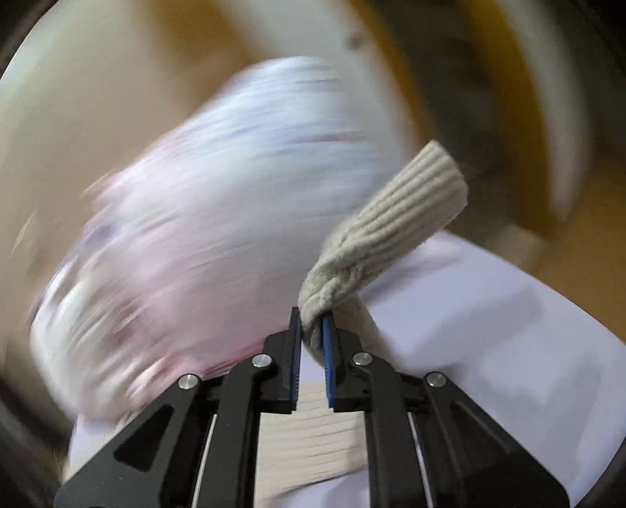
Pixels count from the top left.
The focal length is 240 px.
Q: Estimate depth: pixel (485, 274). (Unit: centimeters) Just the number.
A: 29.0
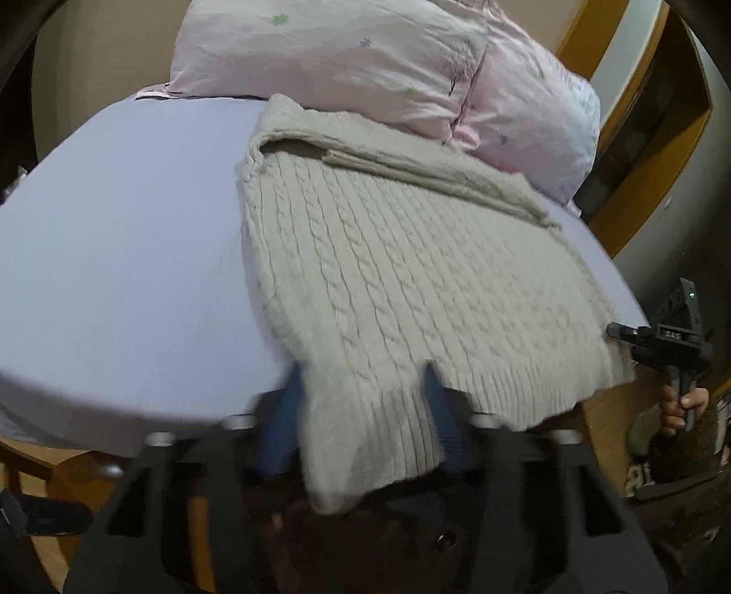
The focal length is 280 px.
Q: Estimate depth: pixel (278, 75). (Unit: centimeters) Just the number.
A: 29.3
